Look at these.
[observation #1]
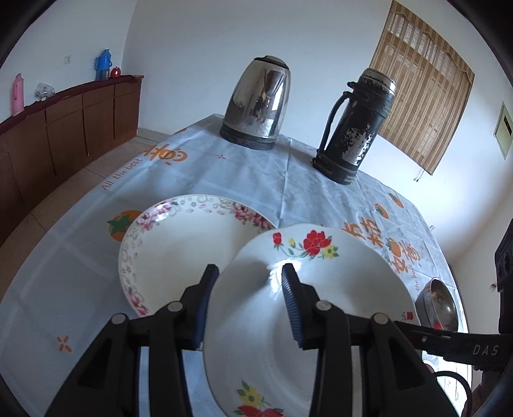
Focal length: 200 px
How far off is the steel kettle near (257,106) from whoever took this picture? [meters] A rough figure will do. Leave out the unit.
0.42
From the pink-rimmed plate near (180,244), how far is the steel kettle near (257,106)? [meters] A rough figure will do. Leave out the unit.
0.38
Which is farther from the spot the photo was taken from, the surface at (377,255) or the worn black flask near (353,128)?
worn black flask near (353,128)
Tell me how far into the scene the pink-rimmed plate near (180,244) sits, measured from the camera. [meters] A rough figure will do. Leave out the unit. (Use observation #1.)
0.21
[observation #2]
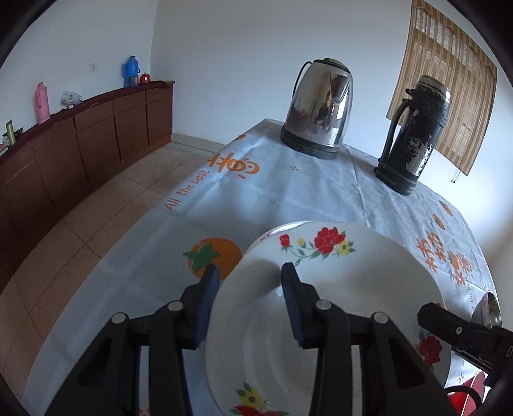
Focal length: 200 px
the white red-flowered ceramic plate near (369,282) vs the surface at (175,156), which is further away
surface at (175,156)
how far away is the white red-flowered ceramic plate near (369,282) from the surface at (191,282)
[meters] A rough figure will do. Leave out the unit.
0.16
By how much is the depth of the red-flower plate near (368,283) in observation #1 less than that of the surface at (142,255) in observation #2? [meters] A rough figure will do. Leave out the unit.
0.03
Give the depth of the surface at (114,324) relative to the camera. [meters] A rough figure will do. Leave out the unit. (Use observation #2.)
0.06
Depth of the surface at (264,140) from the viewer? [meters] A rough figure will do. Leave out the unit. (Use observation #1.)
0.48
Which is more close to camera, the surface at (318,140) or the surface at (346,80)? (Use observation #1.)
surface at (346,80)
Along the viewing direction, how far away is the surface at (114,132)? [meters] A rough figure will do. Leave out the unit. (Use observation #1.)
1.59
